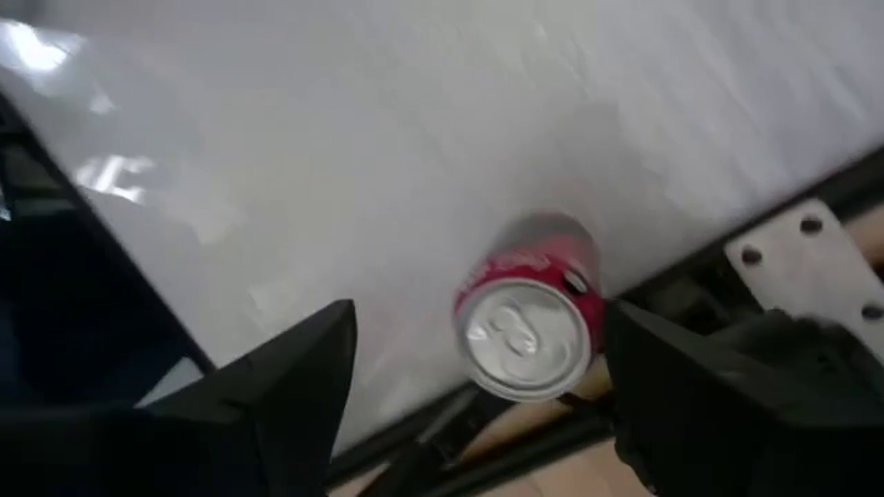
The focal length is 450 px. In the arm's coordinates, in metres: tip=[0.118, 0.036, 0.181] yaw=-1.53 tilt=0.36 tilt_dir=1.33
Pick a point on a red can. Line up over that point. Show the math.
Red can: at (532, 325)
Where the gripper would land: (562, 205)
Gap right in the picture ≈ 0.002 m
Gap up in the picture ≈ -0.029 m
Picture right, in the arm's axes = (cos(yaw), sin(yaw)) = (cos(-1.53), sin(-1.53)) = (0.041, -0.999)
Picture up, in the arm's axes = (-sin(yaw), cos(yaw)) = (0.999, 0.041)
Move = gap right × picture right + gap up × picture up = 0.002 × (0.041, -0.999) + (-0.029) × (0.999, 0.041) = (-0.029, -0.003) m
Target = tip + move = (0.118, 0.036) + (-0.029, -0.003) = (0.089, 0.033) m
Length of the move = √((-0.029)² + (-0.003)²) = 0.029 m
Lined up before moving (within 0.02 m)? 0.029 ≥ 0.02, so no
